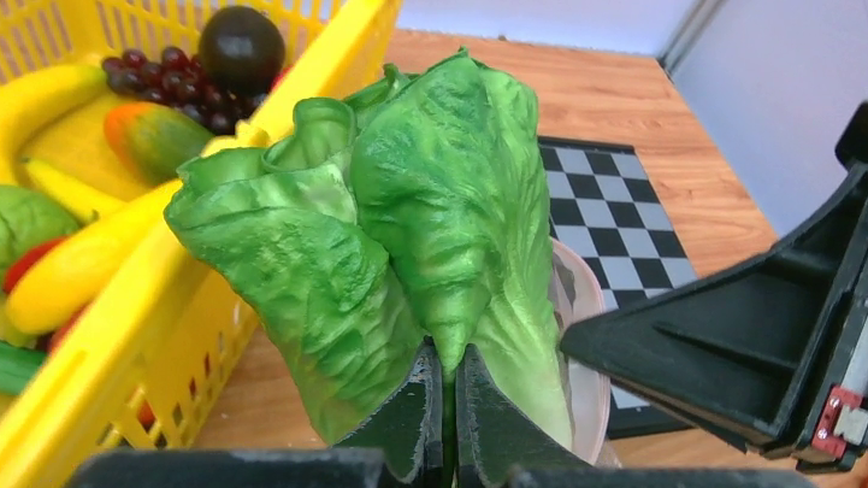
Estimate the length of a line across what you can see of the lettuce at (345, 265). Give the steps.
True size ≈ 8.7 cm
Edges: (225, 277), (550, 245)
Apparent size = √((550 - 225)² + (277 - 245)²) = 327 px
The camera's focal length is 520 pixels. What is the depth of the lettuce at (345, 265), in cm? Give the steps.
Distance = focal length × true size / apparent size = 520 × 8.7 / 327 = 13.8 cm
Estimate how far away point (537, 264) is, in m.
0.15
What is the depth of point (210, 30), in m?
0.39
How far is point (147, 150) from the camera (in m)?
0.38
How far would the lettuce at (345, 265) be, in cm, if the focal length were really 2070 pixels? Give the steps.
Distance = focal length × true size / apparent size = 2070 × 8.7 / 327 = 55.1 cm
